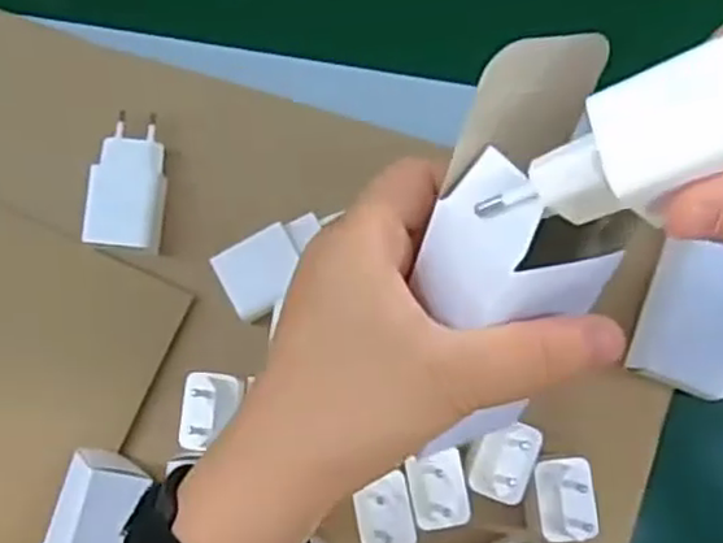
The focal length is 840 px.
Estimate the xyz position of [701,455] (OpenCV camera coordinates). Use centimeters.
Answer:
(24.2, 13.2, 60.8)

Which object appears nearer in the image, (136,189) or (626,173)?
(626,173)

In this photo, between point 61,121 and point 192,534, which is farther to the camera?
point 61,121

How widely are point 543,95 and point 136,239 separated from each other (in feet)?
0.945

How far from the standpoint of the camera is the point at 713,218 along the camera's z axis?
196mm

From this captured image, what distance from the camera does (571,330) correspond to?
23.2 centimetres

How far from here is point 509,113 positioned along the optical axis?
0.746 feet

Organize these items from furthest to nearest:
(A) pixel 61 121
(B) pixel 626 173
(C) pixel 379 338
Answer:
1. (A) pixel 61 121
2. (C) pixel 379 338
3. (B) pixel 626 173

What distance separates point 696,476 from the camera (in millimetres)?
614

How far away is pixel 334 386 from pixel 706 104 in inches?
4.50

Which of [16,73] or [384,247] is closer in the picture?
[384,247]

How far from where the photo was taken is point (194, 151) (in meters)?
0.489

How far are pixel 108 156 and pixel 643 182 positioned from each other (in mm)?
343

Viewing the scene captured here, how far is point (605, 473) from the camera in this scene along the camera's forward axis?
45.1 centimetres

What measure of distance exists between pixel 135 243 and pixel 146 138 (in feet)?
0.202

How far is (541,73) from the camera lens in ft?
0.735

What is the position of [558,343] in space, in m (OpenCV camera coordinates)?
(0.053, 0.020, 0.229)

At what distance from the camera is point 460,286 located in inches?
9.49

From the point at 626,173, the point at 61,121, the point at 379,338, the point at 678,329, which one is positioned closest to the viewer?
the point at 626,173

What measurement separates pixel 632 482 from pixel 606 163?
30.1 centimetres

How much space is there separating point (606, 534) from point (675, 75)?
32.0 centimetres

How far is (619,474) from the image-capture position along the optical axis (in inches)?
17.83

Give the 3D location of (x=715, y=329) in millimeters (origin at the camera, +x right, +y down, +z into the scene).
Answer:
(179, 30, 436)
